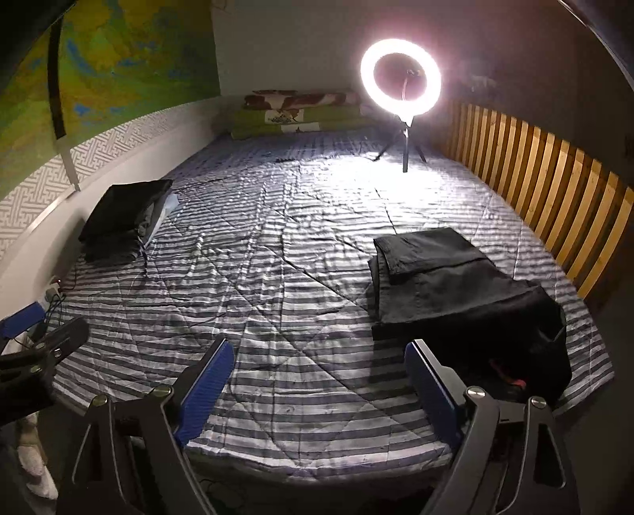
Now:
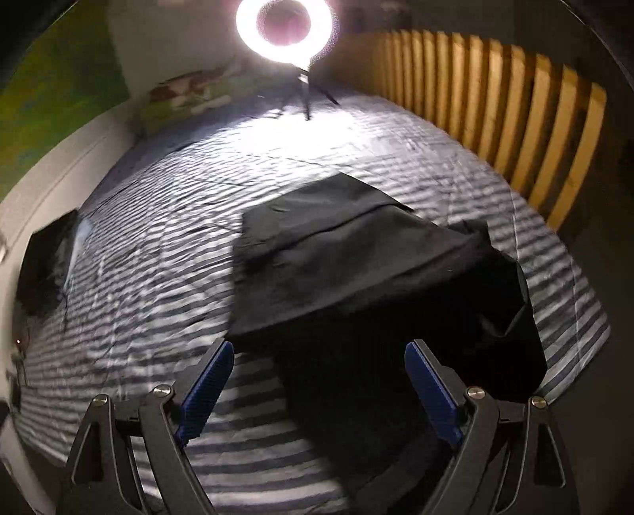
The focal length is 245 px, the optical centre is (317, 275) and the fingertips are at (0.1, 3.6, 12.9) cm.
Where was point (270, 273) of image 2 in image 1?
[412, 286]
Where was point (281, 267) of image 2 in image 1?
[420, 284]
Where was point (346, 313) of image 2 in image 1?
[468, 319]
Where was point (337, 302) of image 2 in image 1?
[461, 312]
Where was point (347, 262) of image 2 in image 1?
[463, 289]
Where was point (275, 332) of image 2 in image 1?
[413, 327]
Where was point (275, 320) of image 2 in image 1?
[419, 317]
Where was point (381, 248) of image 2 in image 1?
[482, 285]
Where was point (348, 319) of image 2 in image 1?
[469, 323]
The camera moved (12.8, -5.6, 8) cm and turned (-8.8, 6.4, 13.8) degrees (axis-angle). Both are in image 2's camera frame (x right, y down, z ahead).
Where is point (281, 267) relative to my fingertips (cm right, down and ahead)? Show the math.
In image 1: (420, 284)
Lens distortion: too large to triangulate
Depth ≈ 23.0 cm
Right of the camera = (x − centre x) × depth ÷ focal length = (281 − 317) × 23.0 ÷ 245 = -3.4 cm
Down from the camera = (y − centre y) × depth ÷ focal length = (267 − 275) × 23.0 ÷ 245 = -0.8 cm
Offset = (right, down, depth) − fingertips = (-3.4, -0.8, 23.0) − (0.1, 3.6, 12.9) = (-3.5, -4.4, 10.1) cm
If I closed now, would that point be between the fingertips? no
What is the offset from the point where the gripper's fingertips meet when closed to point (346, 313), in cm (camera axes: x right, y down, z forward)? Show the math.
In image 1: (468, 319)
Lens distortion: too large to triangulate
Depth ≈ 18.2 cm
Right of the camera = (x − centre x) × depth ÷ focal length = (346 − 317) × 18.2 ÷ 245 = 2.2 cm
Down from the camera = (y − centre y) × depth ÷ focal length = (313 − 275) × 18.2 ÷ 245 = 2.8 cm
Offset = (right, down, depth) − fingertips = (2.2, 2.8, 18.2) − (0.1, 3.6, 12.9) = (2.1, -0.8, 5.3) cm
If I closed now, would that point be between the fingertips? no
